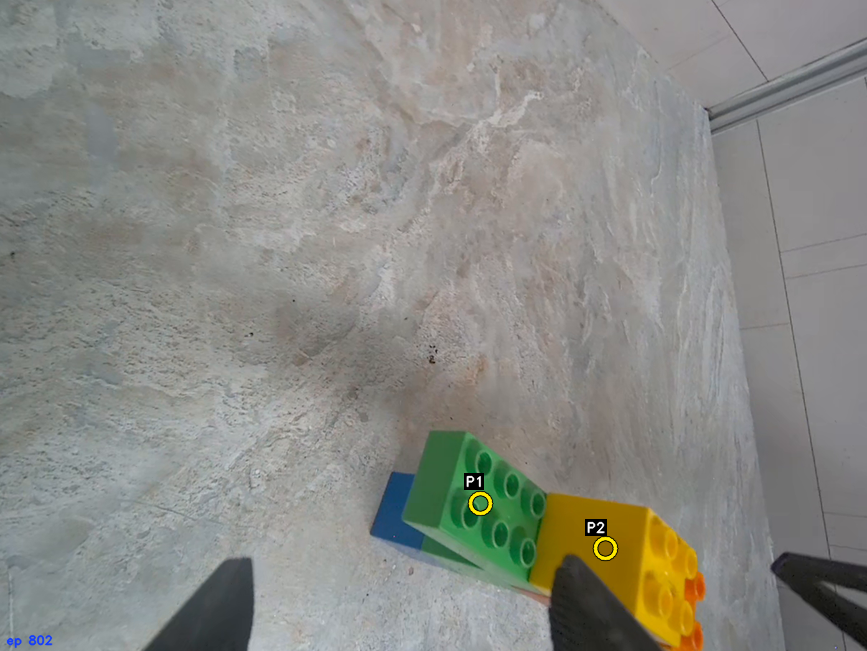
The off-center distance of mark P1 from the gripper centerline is 2.6cm to the right.
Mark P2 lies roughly 9.9cm from the fingertips.
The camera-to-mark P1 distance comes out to 16.1cm.
